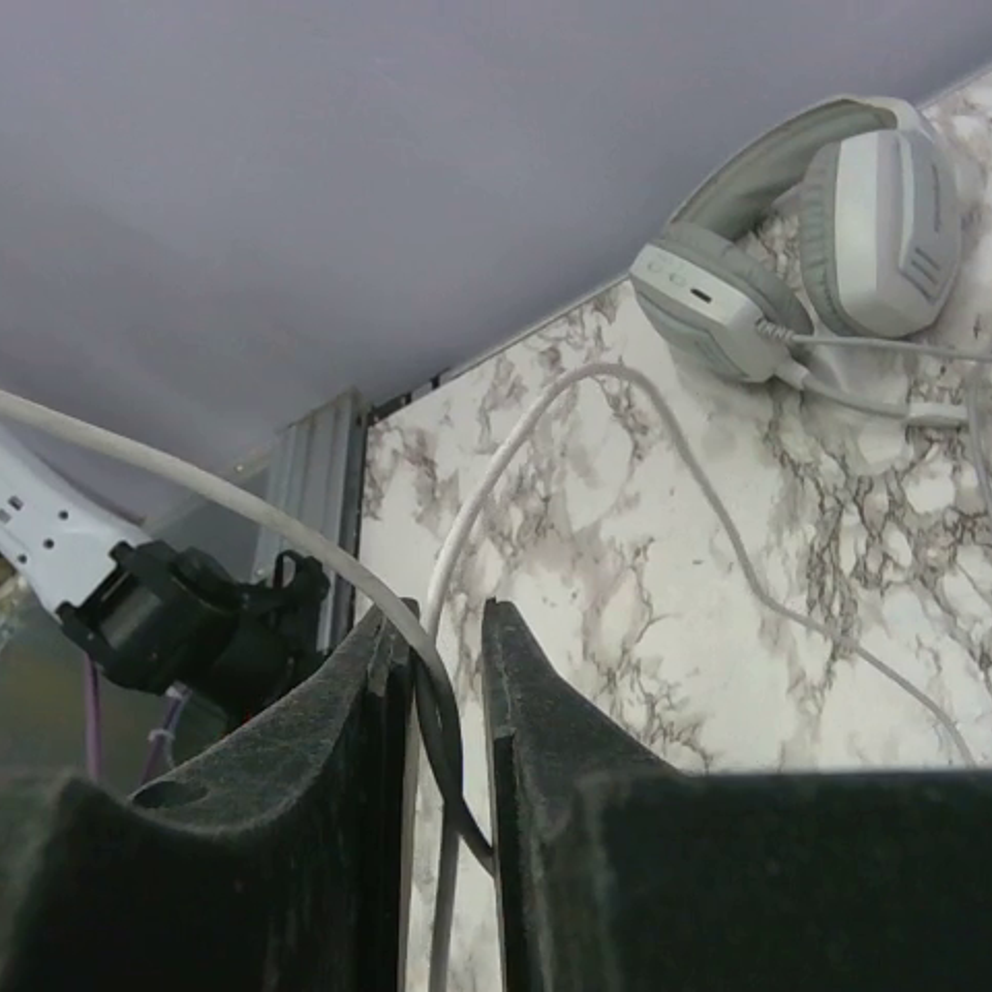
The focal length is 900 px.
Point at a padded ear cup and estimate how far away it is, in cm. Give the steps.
Location: (821, 174)
Opposite edges: (810, 161), (847, 333)
Size in pixels = √((847 - 810)² + (333 - 161)²) = 176 px
True size ≈ 9.4 cm
Depth = focal length × true size / size in pixels = 900 × 9.4 / 176 = 48.1 cm
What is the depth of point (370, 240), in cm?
70.3
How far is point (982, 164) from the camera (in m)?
0.524
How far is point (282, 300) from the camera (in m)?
0.737
